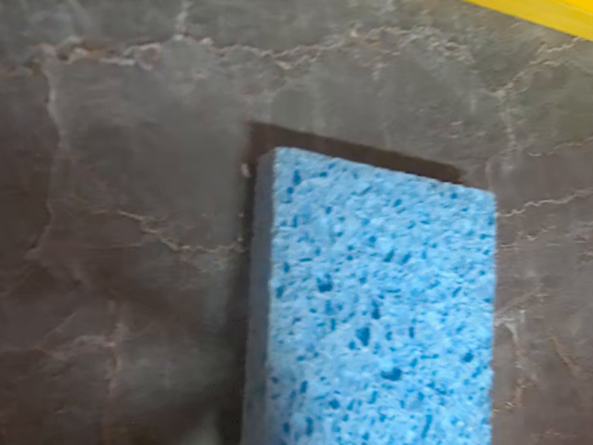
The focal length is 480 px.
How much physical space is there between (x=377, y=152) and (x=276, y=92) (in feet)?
0.119

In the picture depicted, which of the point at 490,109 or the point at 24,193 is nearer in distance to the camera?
the point at 24,193

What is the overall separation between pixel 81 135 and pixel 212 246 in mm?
40

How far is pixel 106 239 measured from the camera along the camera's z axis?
0.108 metres

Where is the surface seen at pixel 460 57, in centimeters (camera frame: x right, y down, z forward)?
(5.3, -5.1, 17.2)

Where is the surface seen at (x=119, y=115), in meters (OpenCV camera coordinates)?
(-0.042, -0.024, 0.112)

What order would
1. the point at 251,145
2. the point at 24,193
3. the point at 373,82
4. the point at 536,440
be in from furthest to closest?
the point at 536,440 → the point at 373,82 → the point at 251,145 → the point at 24,193

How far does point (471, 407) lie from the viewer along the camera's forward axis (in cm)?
14.0

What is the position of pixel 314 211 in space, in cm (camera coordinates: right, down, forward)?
(0.4, -0.2, 12.1)

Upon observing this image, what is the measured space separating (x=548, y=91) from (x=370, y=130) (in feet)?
0.278

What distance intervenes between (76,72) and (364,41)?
84 mm

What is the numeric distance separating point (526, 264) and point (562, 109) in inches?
2.32

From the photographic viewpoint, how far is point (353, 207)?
127 mm

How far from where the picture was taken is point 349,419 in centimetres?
12.0

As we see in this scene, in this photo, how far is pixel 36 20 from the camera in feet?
0.345

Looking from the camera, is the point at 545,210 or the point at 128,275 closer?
the point at 128,275

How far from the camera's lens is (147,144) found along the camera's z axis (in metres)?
0.115

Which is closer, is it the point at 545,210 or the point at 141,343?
the point at 141,343

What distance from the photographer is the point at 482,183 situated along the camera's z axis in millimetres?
172

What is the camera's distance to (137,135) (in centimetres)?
11.4

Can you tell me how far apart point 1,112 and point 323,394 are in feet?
0.313

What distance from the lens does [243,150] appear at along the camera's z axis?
0.128m

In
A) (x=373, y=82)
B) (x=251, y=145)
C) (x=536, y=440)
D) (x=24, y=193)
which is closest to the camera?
(x=24, y=193)
